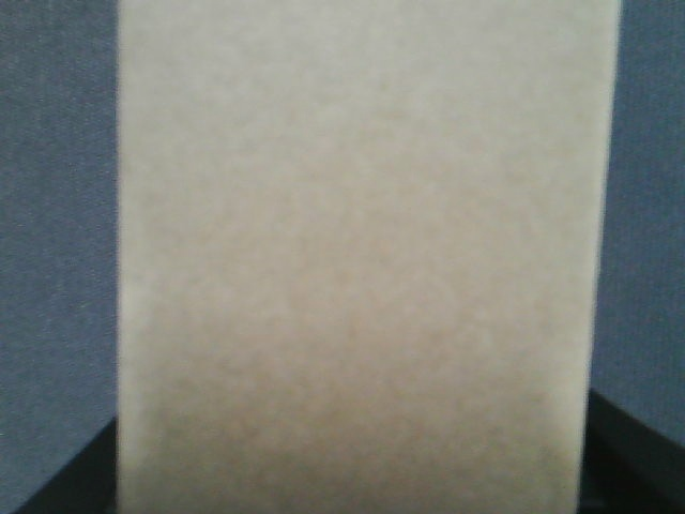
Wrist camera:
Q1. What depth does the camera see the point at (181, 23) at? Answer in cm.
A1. About 6.3 cm.

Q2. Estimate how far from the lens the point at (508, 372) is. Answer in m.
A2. Depth: 0.065 m.

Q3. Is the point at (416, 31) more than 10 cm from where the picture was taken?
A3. no

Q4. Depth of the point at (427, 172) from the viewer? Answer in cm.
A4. Roughly 6.3 cm.

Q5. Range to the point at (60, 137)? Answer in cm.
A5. The depth is 20.1 cm.

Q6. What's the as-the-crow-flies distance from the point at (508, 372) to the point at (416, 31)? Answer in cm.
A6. About 4.2 cm.

